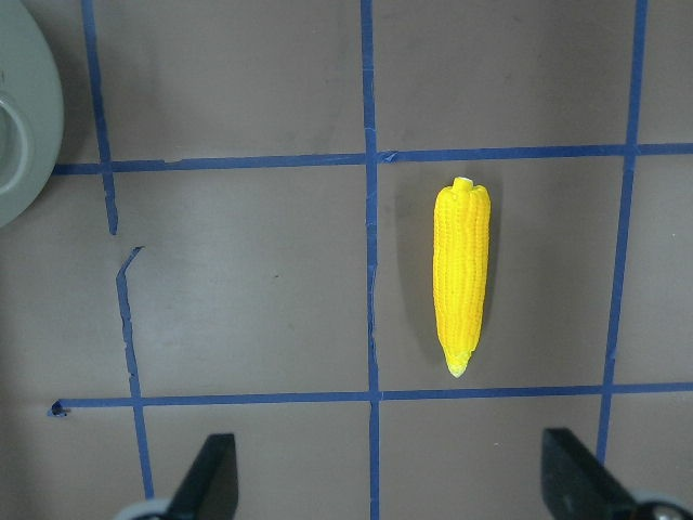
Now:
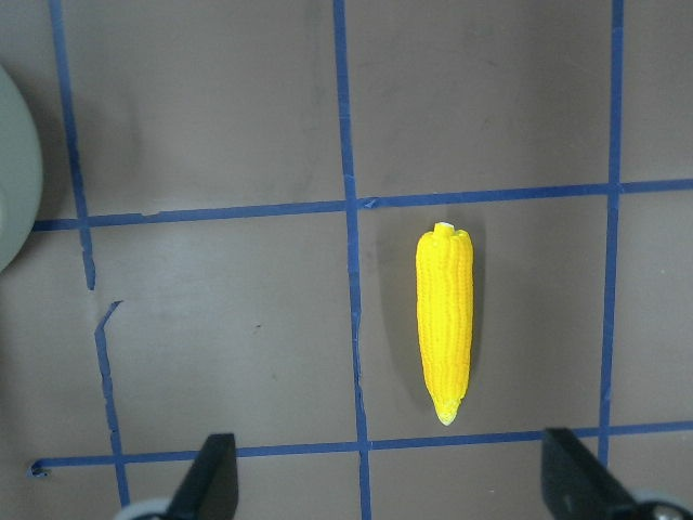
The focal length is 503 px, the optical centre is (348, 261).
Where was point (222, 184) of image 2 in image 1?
[244, 133]
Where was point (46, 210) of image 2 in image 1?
[67, 154]
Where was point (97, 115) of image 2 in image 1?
[122, 60]
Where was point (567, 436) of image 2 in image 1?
on the gripper
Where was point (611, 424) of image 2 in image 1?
[614, 382]
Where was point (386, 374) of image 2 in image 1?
[398, 326]
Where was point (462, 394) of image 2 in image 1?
[474, 347]
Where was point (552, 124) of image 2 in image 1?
[574, 82]
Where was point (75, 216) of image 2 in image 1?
[98, 160]
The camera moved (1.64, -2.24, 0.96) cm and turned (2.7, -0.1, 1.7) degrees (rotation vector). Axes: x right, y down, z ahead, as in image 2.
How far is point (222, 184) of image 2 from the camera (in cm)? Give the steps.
In image 1: (244, 133)
Lens distortion: small
Corrected for the turn = (244, 133) rotated by (-2.7, 0.1, -1.7) degrees = (243, 161)
Parallax in y = 161 − 184 = -23 px
Pixels from centre = 161 − 261 = -100 px
Depth = (focal length × move down − pixels from centre × move ahead) / parallax = (503 × (-2.24) − (-100) × 0.96) / (-23) = (-1126.72 − (-96)) / (-23) = -1030.72 / (-23) = 44.8 cm
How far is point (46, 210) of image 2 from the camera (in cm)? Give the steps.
In image 1: (67, 154)
Lens distortion: small
Corrected for the turn = (67, 154) rotated by (-2.7, 0.1, -1.7) degrees = (68, 187)
Parallax in y = 187 − 210 = -23 px
Pixels from centre = 187 − 261 = -74 px
Depth = (focal length × move down − pixels from centre × move ahead) / parallax = (503 × (-2.24) − (-74) × 0.96) / (-23) = (-1126.72 − (-71.04)) / (-23) = -1055.68 / (-23) = 45.9 cm
